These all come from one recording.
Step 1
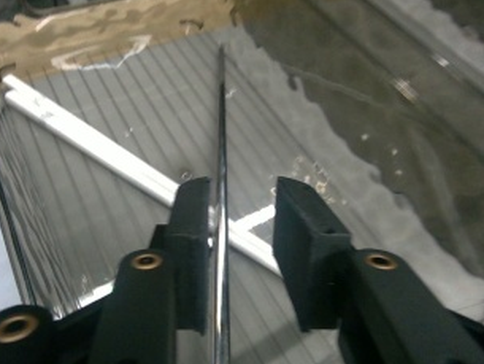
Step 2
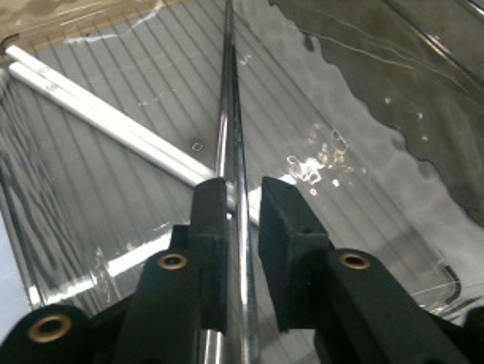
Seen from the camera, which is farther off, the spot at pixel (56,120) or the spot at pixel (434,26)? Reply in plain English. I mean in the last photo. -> Of the spot at pixel (56,120) and the spot at pixel (434,26), the camera is farther from the spot at pixel (56,120).
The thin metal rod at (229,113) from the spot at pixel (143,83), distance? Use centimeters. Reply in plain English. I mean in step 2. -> A string stretched from the thin metal rod at (229,113) to the spot at pixel (143,83) would measure 6 centimetres.
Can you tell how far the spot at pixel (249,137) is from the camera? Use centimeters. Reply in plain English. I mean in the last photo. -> The depth of the spot at pixel (249,137) is 19 centimetres.
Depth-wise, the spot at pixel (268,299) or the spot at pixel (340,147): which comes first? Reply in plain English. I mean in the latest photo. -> Between the spot at pixel (268,299) and the spot at pixel (340,147), the one more in the foreground is the spot at pixel (268,299).
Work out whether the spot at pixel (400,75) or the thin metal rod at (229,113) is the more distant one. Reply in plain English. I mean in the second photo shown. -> Comparing the thin metal rod at (229,113) and the spot at pixel (400,75), the more distant object is the thin metal rod at (229,113).
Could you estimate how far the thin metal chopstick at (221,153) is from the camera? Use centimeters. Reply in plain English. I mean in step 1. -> The picture puts the thin metal chopstick at (221,153) at a depth of 20 centimetres.
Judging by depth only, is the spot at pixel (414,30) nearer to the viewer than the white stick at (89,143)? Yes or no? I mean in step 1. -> No
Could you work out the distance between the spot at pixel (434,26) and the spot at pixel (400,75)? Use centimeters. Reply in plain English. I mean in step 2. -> The vector from the spot at pixel (434,26) to the spot at pixel (400,75) has a length of 3 centimetres.
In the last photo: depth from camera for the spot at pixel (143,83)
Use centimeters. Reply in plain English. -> The depth of the spot at pixel (143,83) is 20 centimetres.
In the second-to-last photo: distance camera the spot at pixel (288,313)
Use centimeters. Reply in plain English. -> Looking through the camera, the spot at pixel (288,313) is about 16 centimetres away.
